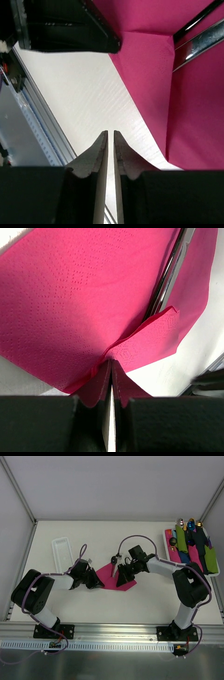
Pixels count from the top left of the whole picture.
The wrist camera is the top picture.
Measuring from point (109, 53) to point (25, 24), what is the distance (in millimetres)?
75

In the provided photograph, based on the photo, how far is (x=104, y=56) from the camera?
0.20m

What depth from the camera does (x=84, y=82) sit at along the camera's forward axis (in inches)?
9.36

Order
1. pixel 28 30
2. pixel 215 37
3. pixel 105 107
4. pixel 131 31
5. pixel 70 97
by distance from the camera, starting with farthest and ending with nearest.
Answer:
1. pixel 70 97
2. pixel 105 107
3. pixel 131 31
4. pixel 28 30
5. pixel 215 37

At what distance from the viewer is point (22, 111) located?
43.5 cm

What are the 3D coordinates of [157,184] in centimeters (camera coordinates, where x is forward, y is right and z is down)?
(3.4, 0.9, 1.4)

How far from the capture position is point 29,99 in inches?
15.45

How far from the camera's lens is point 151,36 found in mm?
152

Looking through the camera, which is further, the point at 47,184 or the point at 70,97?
the point at 70,97

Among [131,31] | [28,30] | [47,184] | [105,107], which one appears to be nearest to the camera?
[47,184]

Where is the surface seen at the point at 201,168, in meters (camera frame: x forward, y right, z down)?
(0.156, 0.078, 0.049)

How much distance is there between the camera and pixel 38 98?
1.170 ft

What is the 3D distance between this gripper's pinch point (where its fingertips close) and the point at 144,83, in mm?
60

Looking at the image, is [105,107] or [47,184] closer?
[47,184]

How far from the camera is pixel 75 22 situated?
15.4cm

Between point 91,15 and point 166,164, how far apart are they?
0.15 metres

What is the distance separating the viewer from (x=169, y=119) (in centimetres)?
16.5

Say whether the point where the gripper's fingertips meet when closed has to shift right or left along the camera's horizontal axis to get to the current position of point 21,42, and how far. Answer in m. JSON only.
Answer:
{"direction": "left", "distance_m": 0.074}

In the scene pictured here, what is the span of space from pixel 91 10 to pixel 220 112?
0.424ft

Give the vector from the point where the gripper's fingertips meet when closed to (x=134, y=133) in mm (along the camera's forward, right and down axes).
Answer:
(52, 26, 4)

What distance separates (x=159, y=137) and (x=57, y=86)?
0.19 metres

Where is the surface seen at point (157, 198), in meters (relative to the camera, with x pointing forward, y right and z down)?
(0.034, 0.008, 0.016)

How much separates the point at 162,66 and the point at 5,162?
817 mm

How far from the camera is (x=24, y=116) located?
1.449 feet

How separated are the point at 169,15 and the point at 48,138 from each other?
12.61 inches

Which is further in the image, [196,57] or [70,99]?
[70,99]

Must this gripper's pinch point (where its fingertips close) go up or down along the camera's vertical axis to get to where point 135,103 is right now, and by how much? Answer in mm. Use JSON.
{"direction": "up", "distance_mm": 28}
